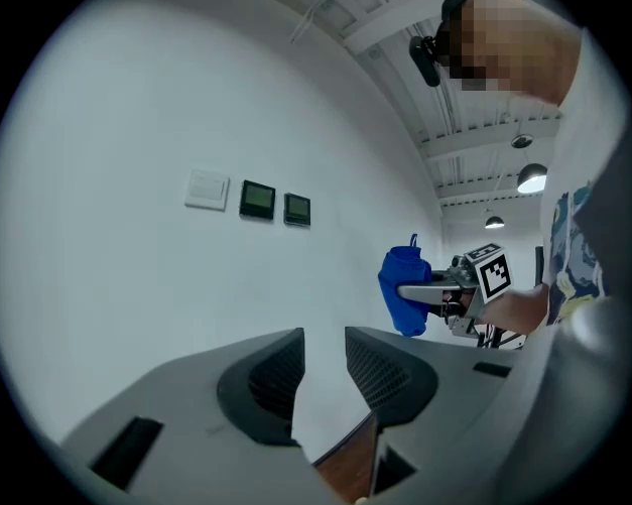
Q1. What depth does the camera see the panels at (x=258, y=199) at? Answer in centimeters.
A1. Roughly 35.7 cm.

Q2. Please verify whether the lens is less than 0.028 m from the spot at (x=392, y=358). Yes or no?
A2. No

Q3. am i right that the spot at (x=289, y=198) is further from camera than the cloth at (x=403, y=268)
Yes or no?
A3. Yes

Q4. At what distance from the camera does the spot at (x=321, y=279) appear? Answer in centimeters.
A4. Around 47.6 cm.

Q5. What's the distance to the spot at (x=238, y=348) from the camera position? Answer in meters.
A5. The depth is 0.072 m.

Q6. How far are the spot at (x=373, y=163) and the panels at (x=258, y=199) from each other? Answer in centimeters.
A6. About 77.3 cm apart.

